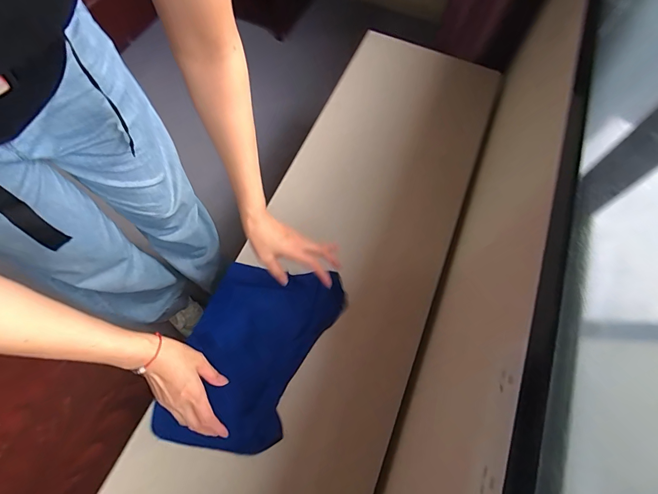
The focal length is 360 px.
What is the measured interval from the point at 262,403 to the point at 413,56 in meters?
0.983

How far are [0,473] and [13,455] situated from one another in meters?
0.046

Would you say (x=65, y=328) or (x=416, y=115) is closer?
(x=65, y=328)

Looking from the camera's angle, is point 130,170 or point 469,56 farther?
point 469,56

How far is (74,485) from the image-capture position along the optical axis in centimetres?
94.0

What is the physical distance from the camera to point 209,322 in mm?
658

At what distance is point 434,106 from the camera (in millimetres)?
1005

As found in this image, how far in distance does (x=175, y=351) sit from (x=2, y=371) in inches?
36.18

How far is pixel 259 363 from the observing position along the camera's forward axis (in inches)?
25.24

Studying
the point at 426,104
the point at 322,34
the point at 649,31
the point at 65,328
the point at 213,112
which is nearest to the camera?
the point at 65,328

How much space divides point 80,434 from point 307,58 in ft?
5.602

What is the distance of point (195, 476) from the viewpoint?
0.576 m

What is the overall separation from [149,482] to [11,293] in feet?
1.268

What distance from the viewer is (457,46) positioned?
1040 mm

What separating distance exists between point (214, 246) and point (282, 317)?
1.274 feet

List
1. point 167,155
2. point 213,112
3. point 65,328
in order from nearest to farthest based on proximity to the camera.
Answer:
point 65,328 → point 213,112 → point 167,155

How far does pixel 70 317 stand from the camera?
1.295 feet

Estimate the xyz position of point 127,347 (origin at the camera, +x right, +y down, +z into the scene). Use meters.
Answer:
(-0.243, 0.121, 0.432)

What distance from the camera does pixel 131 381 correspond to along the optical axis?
1.048 metres

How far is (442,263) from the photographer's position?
83.1cm

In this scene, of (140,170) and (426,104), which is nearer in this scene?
(140,170)

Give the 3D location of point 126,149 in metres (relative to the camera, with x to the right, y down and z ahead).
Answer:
(-0.345, -0.167, 0.611)

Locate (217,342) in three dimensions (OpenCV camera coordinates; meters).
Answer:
(-0.201, 0.172, 0.643)
